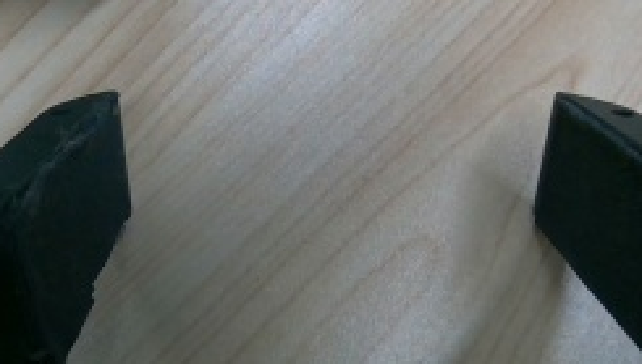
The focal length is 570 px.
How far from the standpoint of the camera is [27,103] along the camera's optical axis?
10.9 centimetres

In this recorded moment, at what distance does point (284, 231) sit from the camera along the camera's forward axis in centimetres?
10.3

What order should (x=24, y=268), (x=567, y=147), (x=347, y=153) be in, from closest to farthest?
(x=24, y=268) → (x=567, y=147) → (x=347, y=153)

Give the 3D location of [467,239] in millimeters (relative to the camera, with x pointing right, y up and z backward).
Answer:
(26, -10, -104)

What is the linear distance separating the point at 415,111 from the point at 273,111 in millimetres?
28

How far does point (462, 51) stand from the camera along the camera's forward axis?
0.389ft

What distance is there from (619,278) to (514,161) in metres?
0.04

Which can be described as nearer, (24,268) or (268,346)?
(24,268)

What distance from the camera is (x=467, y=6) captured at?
123 millimetres

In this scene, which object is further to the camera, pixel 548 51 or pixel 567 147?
pixel 548 51

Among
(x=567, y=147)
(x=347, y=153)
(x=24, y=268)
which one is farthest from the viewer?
(x=347, y=153)

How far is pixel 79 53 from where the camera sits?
113 mm

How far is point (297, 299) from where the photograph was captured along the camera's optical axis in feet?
0.32

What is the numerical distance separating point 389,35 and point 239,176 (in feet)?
0.14

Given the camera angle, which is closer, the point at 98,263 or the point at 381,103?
the point at 98,263

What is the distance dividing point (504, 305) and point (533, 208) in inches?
0.74

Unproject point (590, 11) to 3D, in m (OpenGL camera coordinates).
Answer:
(0.059, 0.037, -0.124)

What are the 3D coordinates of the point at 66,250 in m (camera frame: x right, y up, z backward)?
(-0.033, -0.009, -0.072)

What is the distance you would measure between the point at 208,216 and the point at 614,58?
0.09 metres

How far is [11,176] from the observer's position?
0.07 meters

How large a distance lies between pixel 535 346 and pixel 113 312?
71 mm

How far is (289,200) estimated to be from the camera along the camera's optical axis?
10.5 centimetres

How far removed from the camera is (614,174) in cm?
7.9
